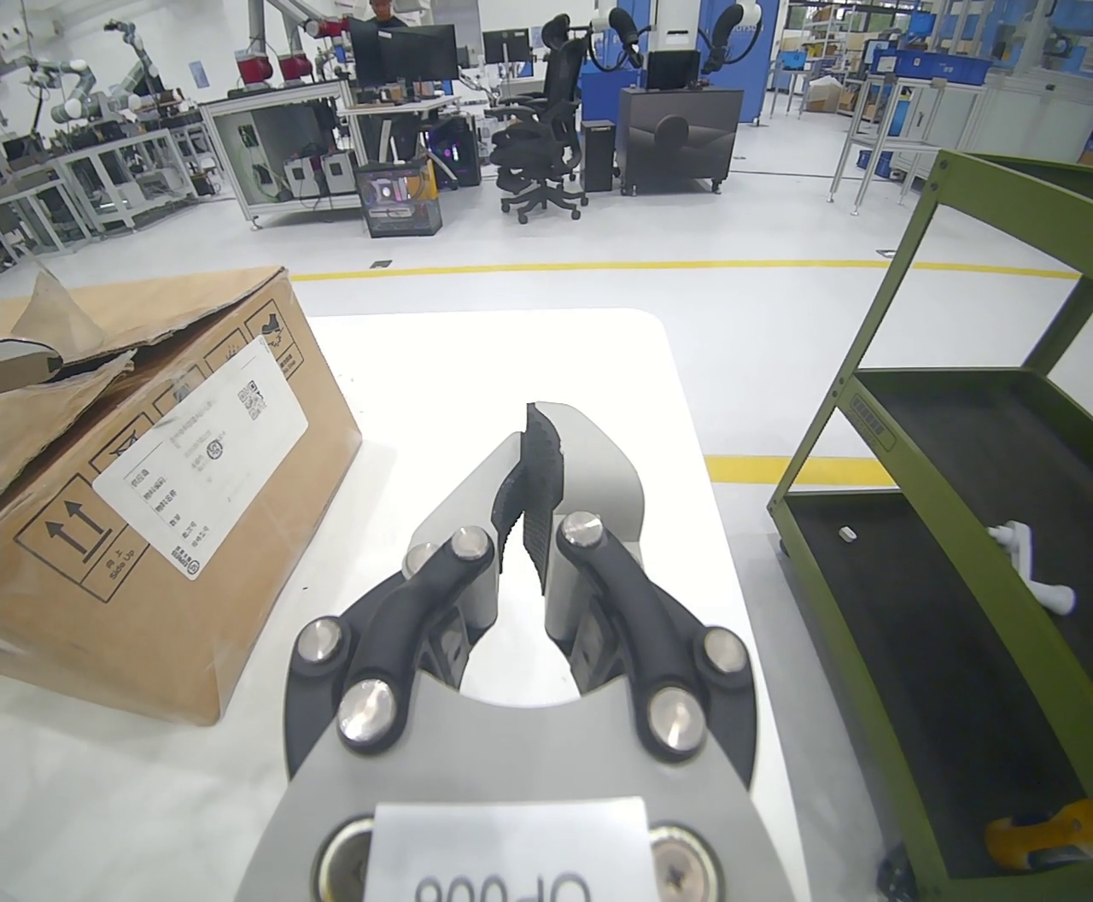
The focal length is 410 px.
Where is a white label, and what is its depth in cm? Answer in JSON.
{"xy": [188, 480], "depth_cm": 20.6}
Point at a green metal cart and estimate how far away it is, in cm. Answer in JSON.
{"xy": [916, 640], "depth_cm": 63.6}
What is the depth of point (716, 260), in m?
2.08
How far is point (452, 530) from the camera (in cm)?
9.2
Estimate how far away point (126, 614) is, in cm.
17.5
